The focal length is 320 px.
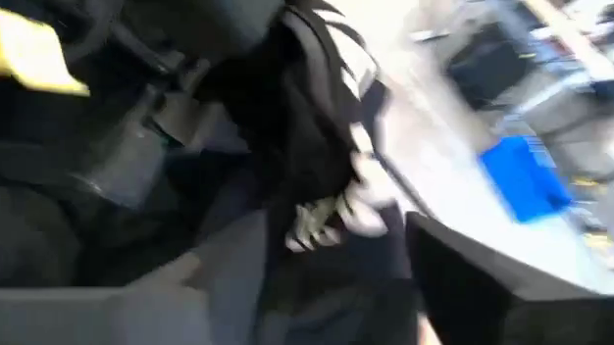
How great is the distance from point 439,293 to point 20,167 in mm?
233

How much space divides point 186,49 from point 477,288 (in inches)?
5.07

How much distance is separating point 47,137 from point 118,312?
8.56 inches

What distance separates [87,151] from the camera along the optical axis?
0.12m

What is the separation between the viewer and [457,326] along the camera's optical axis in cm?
7.5

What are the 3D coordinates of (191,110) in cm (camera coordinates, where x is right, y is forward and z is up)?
(-5.3, 14.7, 2.9)

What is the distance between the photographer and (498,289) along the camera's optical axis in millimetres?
61

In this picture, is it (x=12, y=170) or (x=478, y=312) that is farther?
(x=12, y=170)

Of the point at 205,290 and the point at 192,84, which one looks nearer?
the point at 205,290

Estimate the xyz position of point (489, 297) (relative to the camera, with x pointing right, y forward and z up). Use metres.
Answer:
(0.037, 0.064, -0.026)

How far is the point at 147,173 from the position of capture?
0.418ft

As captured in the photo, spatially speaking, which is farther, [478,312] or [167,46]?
[167,46]

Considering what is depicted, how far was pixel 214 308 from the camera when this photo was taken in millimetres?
60

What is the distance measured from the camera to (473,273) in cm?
6.9

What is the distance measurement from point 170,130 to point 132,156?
19 millimetres

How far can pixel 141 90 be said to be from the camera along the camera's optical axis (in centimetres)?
13.5

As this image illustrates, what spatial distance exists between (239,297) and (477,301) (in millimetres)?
53

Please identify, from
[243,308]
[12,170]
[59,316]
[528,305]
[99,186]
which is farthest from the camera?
[12,170]

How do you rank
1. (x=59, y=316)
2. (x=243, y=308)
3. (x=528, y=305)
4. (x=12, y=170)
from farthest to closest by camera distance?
(x=12, y=170)
(x=243, y=308)
(x=528, y=305)
(x=59, y=316)

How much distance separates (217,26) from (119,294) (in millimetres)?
102

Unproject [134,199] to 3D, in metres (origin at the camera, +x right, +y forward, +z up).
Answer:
(-0.067, 0.124, -0.011)

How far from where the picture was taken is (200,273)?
0.06 meters

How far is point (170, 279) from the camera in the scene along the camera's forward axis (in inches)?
2.39
